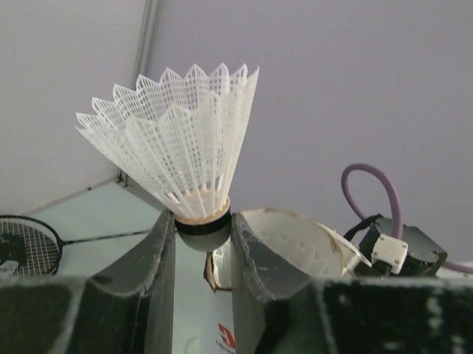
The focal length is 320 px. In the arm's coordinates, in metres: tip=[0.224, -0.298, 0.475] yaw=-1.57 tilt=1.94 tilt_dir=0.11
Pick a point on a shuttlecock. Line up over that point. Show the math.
Shuttlecock: pixel (166, 131)
Spot straight below the gripper: (206, 218)
Gap right in the picture ≈ -0.025 m
Gap up in the picture ≈ -0.016 m (measured parallel to the ground, though from here the point appears above the landing spot)
Picture right, in the arm's axes = (cos(yaw), sin(yaw)) = (cos(-1.57), sin(-1.57)) = (0.001, -1.000)
Picture up, in the arm's axes = (-sin(yaw), cos(yaw)) = (1.000, 0.001)
Move = gap right × picture right + gap up × picture up = -0.025 × (0.001, -1.000) + (-0.016) × (1.000, 0.001) = (-0.016, 0.025) m
New position = tip + move = (0.224, -0.298) + (-0.016, 0.025) = (0.208, -0.273) m
Distance to move = √((-0.016)² + 0.025²) = 0.030 m
Lined up before moving (within 0.02 m)? 0.030 ≥ 0.02, so no
